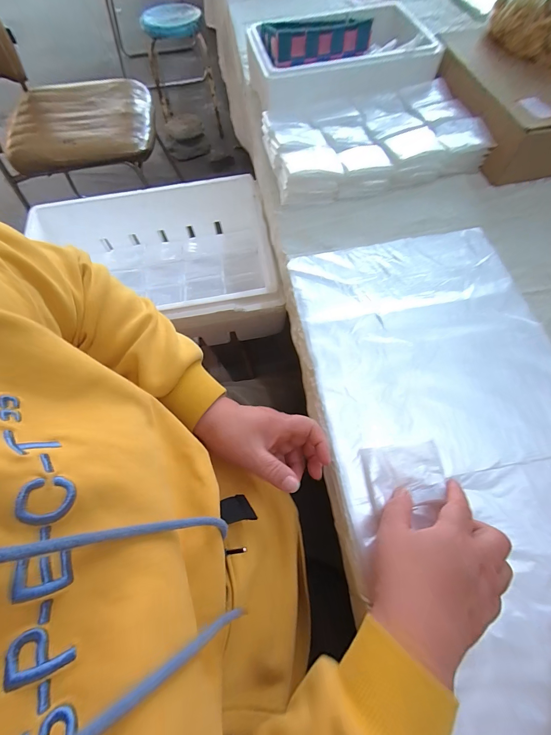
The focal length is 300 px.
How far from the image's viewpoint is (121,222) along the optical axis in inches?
24.11

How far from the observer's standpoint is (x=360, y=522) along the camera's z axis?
30.0cm

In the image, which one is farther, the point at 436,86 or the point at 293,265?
the point at 436,86

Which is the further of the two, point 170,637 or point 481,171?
point 481,171

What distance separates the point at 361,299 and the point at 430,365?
0.399 feet

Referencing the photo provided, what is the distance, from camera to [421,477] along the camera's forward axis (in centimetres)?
31.5

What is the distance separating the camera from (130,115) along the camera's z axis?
880 mm

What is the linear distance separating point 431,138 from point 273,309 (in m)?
0.389

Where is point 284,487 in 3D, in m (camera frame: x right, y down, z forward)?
(0.008, 0.111, 0.280)

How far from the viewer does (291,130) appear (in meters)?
0.475

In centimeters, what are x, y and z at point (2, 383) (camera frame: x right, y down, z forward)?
(-14.0, 0.8, 15.4)

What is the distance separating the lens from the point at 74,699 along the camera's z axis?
12.7cm

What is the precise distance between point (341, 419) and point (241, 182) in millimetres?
497

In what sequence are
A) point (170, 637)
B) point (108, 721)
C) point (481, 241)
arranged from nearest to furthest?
point (108, 721) → point (170, 637) → point (481, 241)

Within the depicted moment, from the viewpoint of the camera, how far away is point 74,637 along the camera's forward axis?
0.444 feet

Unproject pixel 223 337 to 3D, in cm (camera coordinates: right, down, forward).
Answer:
(-9.8, -5.7, 56.4)

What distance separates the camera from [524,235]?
0.468 meters

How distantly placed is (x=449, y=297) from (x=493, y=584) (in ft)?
1.053

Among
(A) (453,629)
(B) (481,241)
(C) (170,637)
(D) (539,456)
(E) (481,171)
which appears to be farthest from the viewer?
(E) (481,171)

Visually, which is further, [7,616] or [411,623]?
[411,623]

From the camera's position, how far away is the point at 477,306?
40.1 centimetres

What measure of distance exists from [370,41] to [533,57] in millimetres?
281

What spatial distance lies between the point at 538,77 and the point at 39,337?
86.3 centimetres
